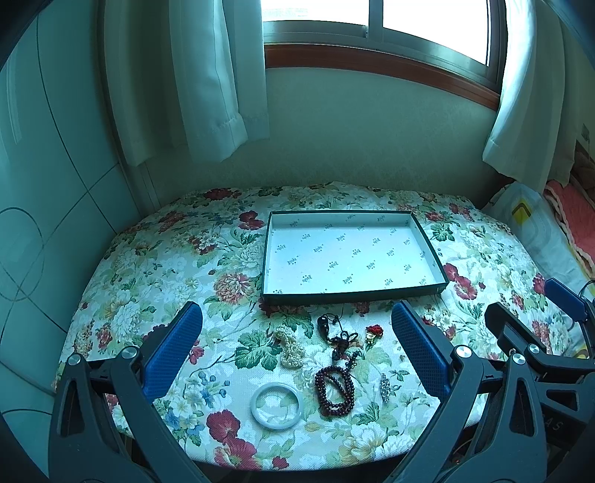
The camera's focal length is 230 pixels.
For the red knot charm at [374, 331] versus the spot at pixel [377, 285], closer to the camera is the red knot charm at [374, 331].
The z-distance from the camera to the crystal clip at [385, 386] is 25.6 centimeters.
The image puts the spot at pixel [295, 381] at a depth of 27.1 centimeters.
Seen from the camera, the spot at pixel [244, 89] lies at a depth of 43.4 centimeters.
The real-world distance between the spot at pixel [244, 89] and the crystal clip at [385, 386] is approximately 63.0 centimeters.
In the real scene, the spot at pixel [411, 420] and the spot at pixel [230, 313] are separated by 32.8 centimeters, point to point.
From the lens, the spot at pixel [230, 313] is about 35.1 centimeters away.
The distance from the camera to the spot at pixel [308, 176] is 70.8 centimeters.
